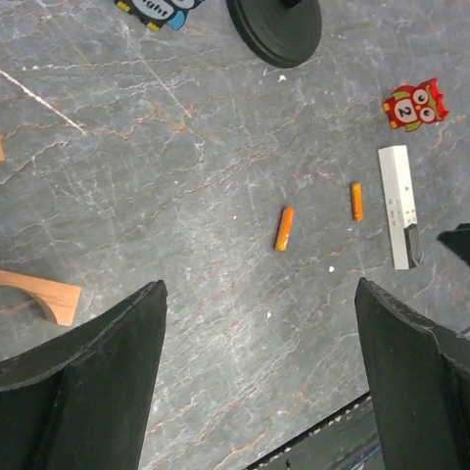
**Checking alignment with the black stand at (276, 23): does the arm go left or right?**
right

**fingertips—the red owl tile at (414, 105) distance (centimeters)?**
44.0

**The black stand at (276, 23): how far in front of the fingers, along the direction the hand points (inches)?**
12.9

